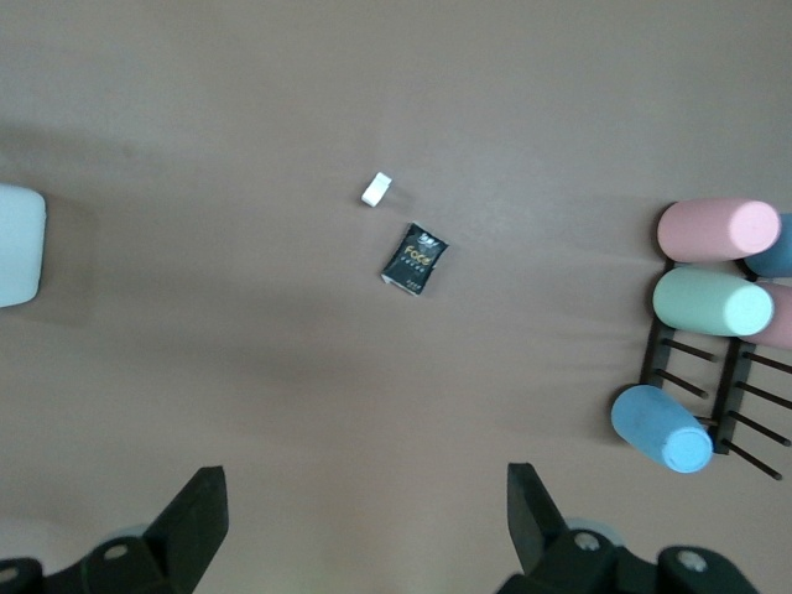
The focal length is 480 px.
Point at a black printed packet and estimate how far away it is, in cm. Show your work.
Location: (416, 256)
Opposite edges: (398, 287), (430, 233)
Apparent size = √((430 − 398)² + (287 − 233)²) = 63 px
Actual size ≈ 7.5 cm
Distance = focal length × actual size / apparent size = 480 × 7.5 / 63 = 57.1 cm
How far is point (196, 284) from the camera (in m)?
0.61
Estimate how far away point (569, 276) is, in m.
0.60
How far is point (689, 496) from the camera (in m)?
0.64
